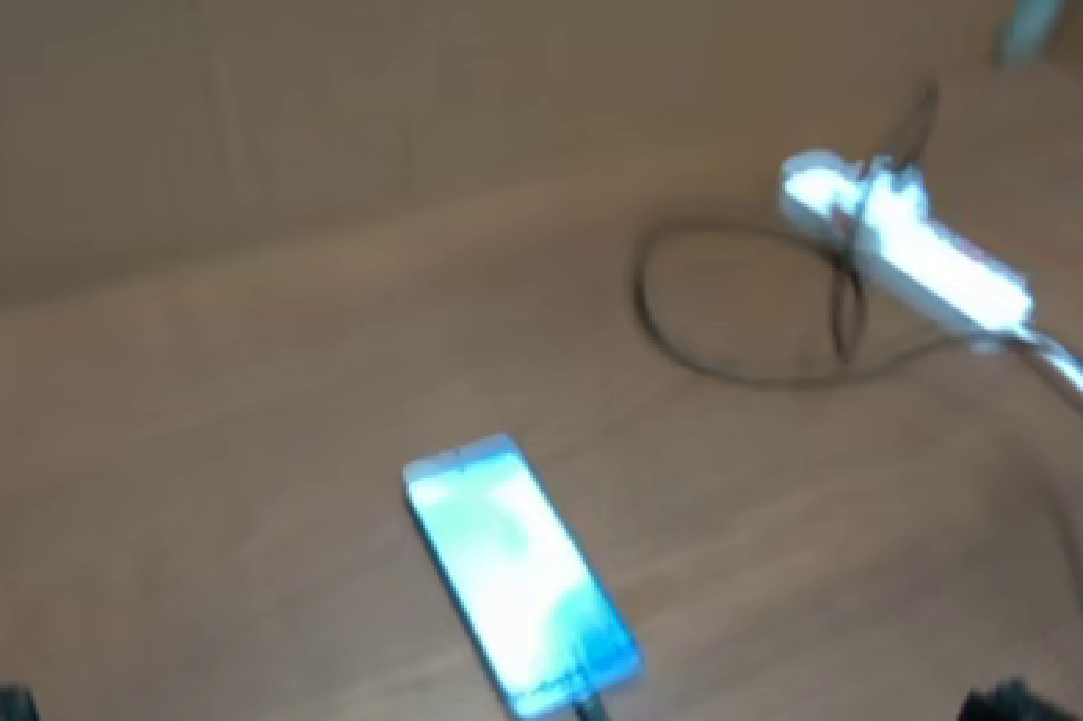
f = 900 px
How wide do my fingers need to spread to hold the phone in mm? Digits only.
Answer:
73
